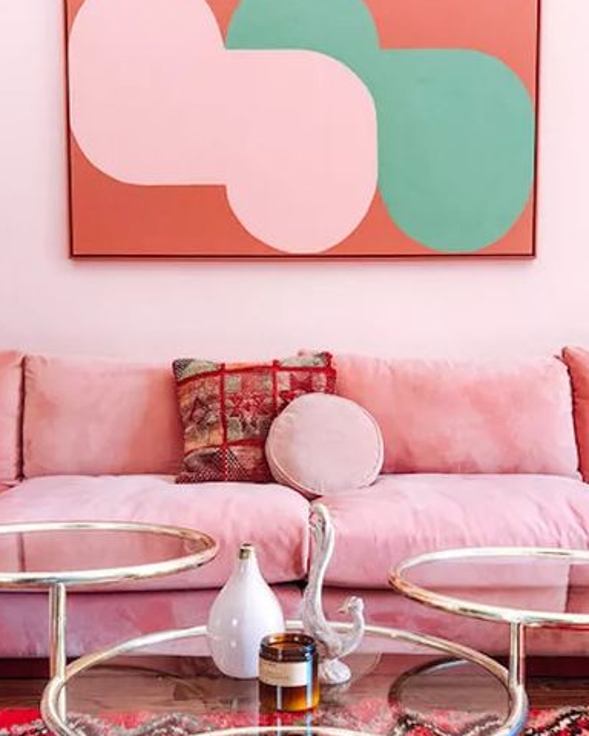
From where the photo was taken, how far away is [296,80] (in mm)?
3314

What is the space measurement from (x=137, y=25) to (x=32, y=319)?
100cm

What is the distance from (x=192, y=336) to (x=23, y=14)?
116 cm

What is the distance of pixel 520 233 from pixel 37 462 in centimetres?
169

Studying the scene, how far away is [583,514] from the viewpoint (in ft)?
7.76

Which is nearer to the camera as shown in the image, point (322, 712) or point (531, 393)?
point (322, 712)

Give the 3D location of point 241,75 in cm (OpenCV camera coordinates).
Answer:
(-17, -93, 331)

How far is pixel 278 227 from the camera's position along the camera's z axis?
131 inches

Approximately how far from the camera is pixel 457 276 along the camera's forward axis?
3367 millimetres

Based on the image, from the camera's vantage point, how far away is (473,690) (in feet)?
4.65

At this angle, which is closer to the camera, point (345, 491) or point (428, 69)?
point (345, 491)

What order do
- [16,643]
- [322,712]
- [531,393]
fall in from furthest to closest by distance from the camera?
1. [531,393]
2. [16,643]
3. [322,712]

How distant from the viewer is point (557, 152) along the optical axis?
3350 millimetres

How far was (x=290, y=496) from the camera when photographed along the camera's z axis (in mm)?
2510

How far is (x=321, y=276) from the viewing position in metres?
3.36

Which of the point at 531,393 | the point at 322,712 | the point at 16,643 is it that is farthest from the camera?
the point at 531,393

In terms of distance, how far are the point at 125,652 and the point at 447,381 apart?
5.31 ft

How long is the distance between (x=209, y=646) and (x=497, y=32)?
2458 millimetres

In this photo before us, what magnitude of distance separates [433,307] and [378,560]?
51.0 inches

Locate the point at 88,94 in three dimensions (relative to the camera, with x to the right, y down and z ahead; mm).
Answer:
(-663, -876, 3318)

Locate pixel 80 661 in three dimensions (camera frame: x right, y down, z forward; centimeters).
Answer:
(-33, 45, 155)

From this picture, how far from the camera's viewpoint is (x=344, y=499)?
2.52 metres
